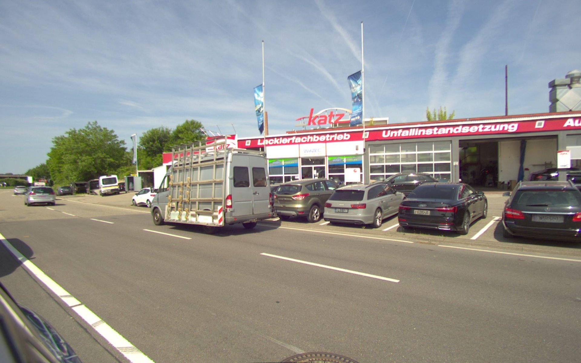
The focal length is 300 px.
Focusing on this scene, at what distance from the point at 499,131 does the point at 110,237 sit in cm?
2147

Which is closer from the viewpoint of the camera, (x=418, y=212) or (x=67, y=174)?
(x=418, y=212)

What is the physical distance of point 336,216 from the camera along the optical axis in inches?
407

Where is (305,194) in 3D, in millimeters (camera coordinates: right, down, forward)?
(760, 511, 11754)

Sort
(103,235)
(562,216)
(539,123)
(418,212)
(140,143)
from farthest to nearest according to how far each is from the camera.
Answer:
(140,143) → (539,123) → (103,235) → (418,212) → (562,216)

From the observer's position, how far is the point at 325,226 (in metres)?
10.6

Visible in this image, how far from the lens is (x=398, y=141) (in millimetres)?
20687

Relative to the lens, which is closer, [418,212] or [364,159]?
[418,212]

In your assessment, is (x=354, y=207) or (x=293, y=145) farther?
(x=293, y=145)

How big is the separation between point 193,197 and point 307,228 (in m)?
4.01

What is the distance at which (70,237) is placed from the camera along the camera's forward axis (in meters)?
9.32

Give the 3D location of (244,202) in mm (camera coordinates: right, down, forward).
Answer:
(-1151, 577, 8256)

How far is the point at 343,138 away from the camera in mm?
21878

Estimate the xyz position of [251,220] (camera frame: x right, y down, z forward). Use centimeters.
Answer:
(-95, 107, 823)

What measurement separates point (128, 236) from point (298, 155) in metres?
15.2

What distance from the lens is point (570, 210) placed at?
682 centimetres

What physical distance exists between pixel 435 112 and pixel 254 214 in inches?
1450

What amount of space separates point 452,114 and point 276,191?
1481 inches

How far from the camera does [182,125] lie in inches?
1963

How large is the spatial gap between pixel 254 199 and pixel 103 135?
55233 millimetres

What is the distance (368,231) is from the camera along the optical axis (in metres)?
9.36

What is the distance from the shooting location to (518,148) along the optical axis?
23.5m

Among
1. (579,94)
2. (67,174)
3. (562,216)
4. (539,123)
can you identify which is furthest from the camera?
(67,174)
